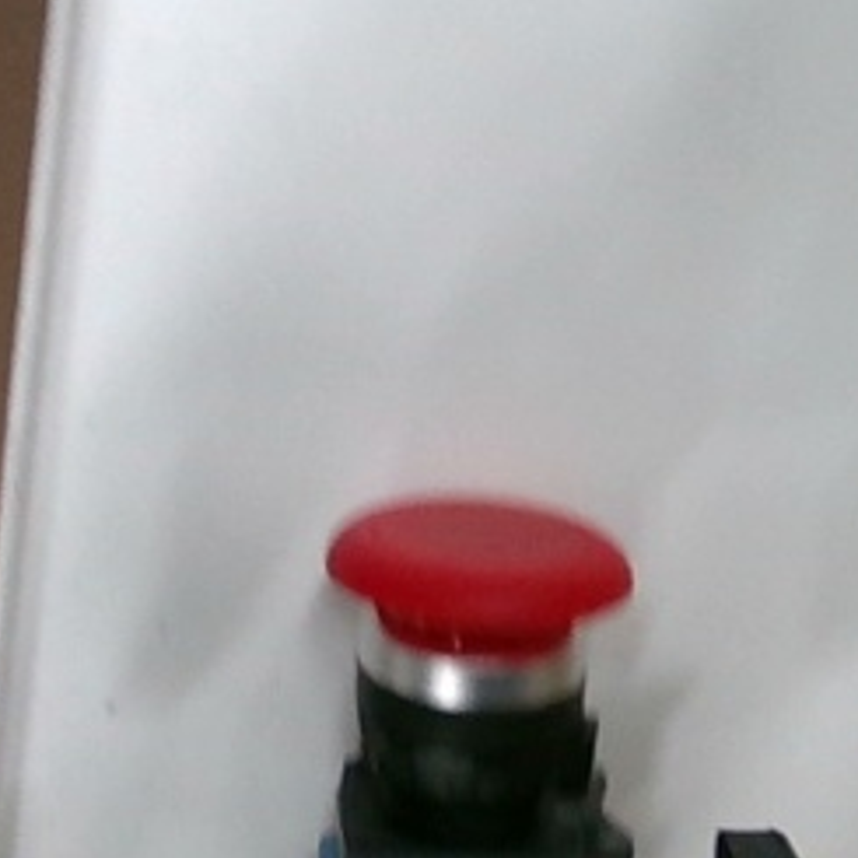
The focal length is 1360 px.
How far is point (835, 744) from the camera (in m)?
0.22
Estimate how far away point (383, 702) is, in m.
0.18
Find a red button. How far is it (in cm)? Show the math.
Position in the image: (464, 572)
Edge pixels: (334, 577), (632, 577)
Apparent span = 632 − 334 = 298 px
True span ≈ 4.1 cm
Depth = focal length × true span ÷ apparent span = 1360 × 4.1 ÷ 298 = 18.7 cm
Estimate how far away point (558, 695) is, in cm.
18.4
